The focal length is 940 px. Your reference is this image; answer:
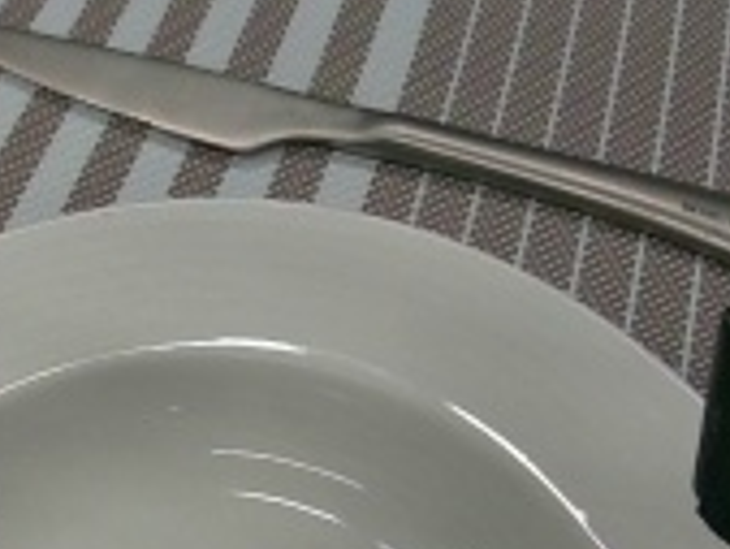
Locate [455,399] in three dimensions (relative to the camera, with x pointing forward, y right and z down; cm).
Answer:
(16.7, 1.5, 2.2)

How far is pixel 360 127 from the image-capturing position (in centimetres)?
22.7

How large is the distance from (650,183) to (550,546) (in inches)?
3.86

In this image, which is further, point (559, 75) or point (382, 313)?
point (559, 75)

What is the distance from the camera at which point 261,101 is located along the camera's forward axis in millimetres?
233

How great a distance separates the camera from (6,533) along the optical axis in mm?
165

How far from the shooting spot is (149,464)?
0.567ft

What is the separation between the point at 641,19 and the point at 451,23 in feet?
0.161

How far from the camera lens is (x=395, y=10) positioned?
254 mm

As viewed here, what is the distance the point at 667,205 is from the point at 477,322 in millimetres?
74

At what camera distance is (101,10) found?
9.87 inches

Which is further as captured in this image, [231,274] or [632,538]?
[231,274]

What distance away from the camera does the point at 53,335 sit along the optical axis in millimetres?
168

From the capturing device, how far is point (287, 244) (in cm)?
17.6

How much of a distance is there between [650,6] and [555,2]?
0.025 metres

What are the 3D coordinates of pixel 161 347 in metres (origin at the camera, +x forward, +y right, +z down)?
(0.171, -0.038, 0.014)

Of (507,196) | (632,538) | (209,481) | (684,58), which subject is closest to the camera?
(632,538)

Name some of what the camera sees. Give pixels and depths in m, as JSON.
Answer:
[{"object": "knife", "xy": [386, 136], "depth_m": 0.226}]
